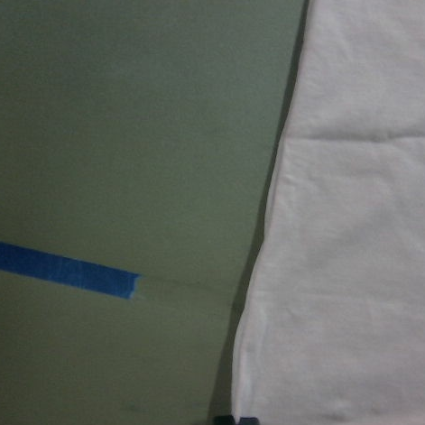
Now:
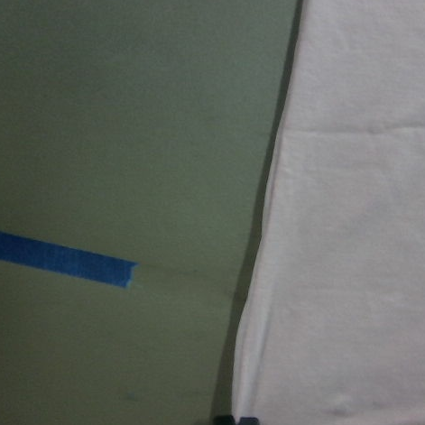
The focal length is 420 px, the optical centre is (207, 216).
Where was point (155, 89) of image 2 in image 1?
[159, 102]
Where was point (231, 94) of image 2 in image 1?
[235, 107]
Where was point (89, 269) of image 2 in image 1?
[93, 280]
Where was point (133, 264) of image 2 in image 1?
[136, 276]
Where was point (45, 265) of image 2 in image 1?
[49, 276]
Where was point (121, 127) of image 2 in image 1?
[125, 139]
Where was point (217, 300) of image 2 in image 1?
[219, 312]
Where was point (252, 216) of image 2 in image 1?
[254, 228]
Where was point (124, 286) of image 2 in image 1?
[127, 297]
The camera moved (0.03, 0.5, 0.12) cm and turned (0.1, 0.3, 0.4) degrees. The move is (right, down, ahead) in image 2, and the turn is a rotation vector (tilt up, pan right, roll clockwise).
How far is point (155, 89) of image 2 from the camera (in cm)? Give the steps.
Match in image 1: (159, 102)
Lens distortion: small
Without the rotation = (159, 102) rotated by (-0.1, -0.3, -0.4) degrees = (156, 103)
Disparity in y = 103 - 89 = 14 px
Pixels from centre = 103 - 216 = -113 px
Depth = (focal length * move down - pixels from centre * move ahead) / disparity = (420 * 0.5 - (-113) * 0.12) / 14 = (210 - (-13.56)) / 14 = 223.56 / 14 = 16.0 cm
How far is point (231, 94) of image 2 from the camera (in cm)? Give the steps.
Match in image 1: (235, 107)
Lens distortion: small
Without the rotation = (235, 107) rotated by (-0.1, -0.3, -0.4) degrees = (232, 108)
Disparity in y = 108 - 94 = 14 px
Pixels from centre = 108 - 216 = -108 px
Depth = (focal length * move down - pixels from centre * move ahead) / disparity = (420 * 0.5 - (-108) * 0.12) / 14 = (210 - (-12.96)) / 14 = 222.96 / 14 = 15.9 cm
